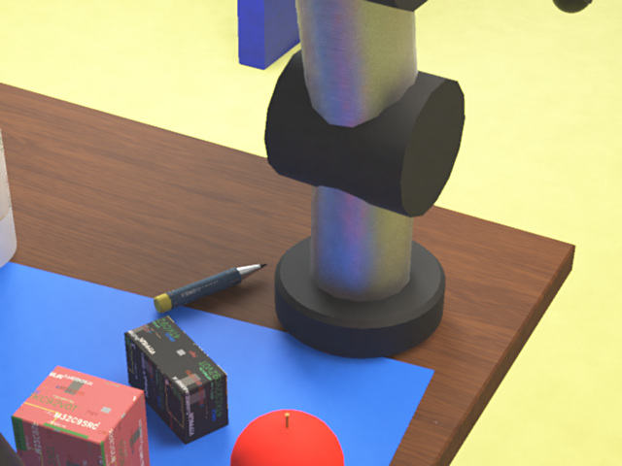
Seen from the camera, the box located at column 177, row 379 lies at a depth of 82.5 centimetres.
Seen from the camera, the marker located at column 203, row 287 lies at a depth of 96.9 centimetres.
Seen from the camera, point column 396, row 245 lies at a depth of 90.0 centimetres.
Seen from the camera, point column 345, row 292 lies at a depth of 91.6 centimetres.
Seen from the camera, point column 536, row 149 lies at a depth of 259.4 centimetres.
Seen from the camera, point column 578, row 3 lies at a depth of 118.1 centimetres.
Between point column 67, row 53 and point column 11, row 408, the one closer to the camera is point column 11, row 408.
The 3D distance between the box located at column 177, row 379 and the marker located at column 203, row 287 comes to 15.4 centimetres.
